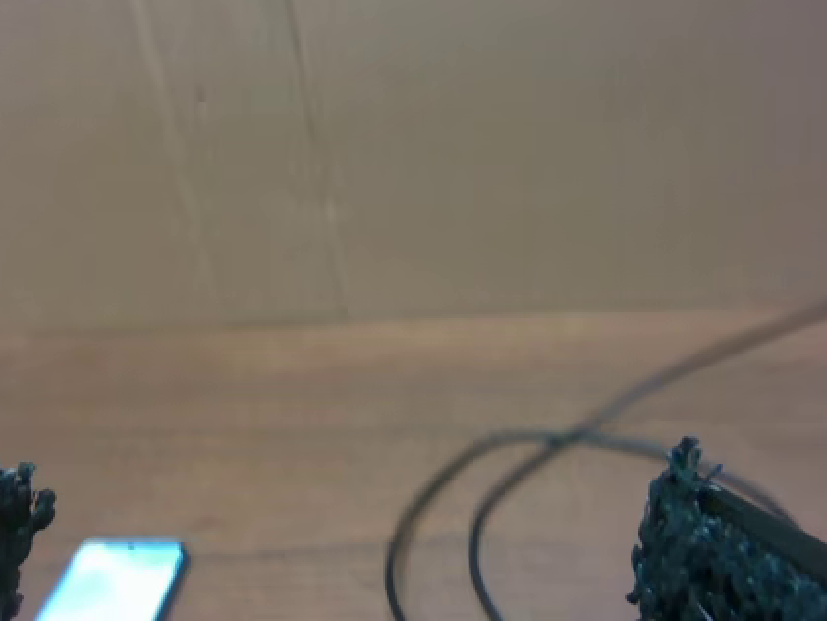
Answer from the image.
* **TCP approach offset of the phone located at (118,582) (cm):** 19.5
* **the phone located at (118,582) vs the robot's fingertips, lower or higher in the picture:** lower
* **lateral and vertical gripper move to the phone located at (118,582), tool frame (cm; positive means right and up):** (-13.6, -26.2)
